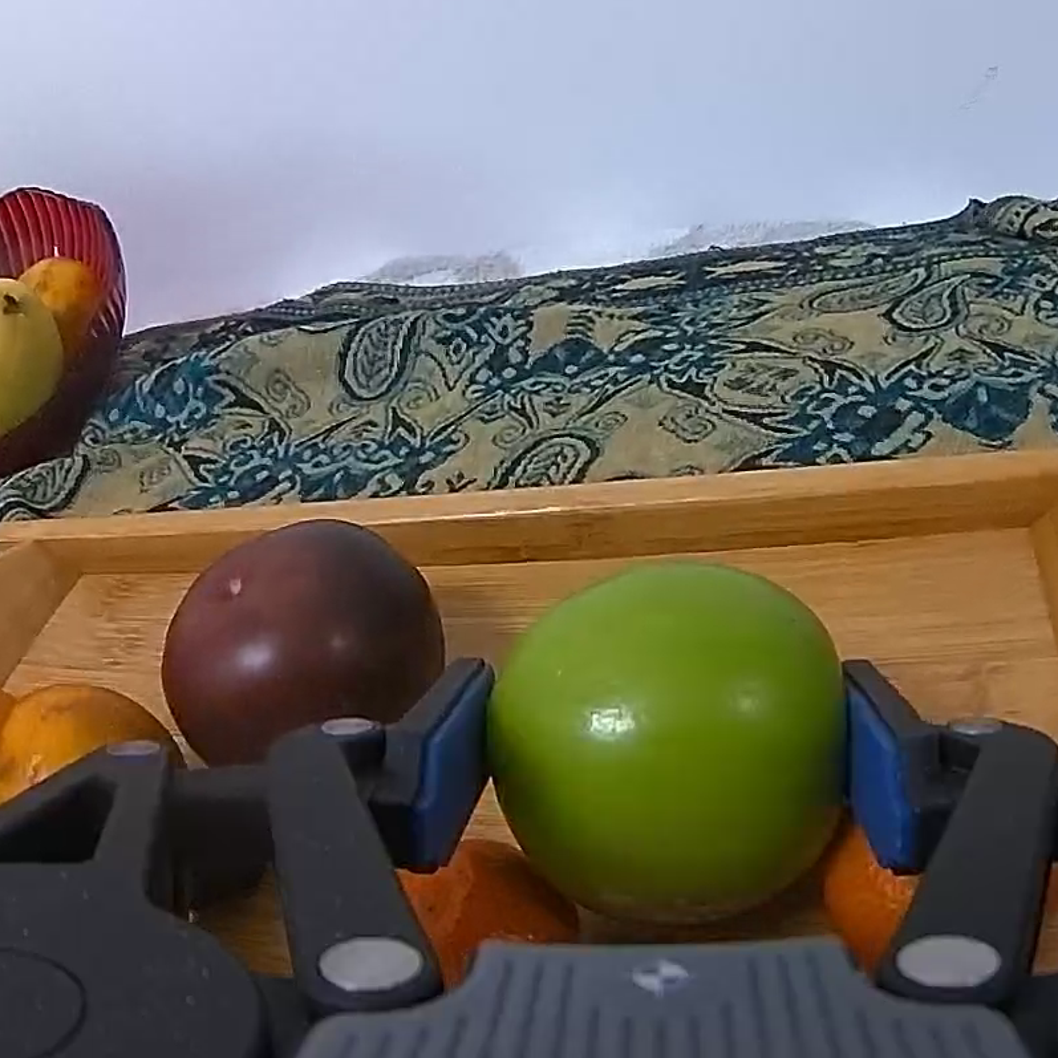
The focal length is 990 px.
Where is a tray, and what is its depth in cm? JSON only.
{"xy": [1025, 587], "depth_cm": 21.7}
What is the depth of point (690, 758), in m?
0.112
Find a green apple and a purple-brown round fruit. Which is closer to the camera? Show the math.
Green apple: at (664, 724), depth ≈ 11.4 cm
Purple-brown round fruit: at (311, 623), depth ≈ 18.9 cm
Comparison: 11.4 < 18.9
Closer to the camera: green apple
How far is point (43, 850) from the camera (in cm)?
7.0
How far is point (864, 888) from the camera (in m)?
0.121
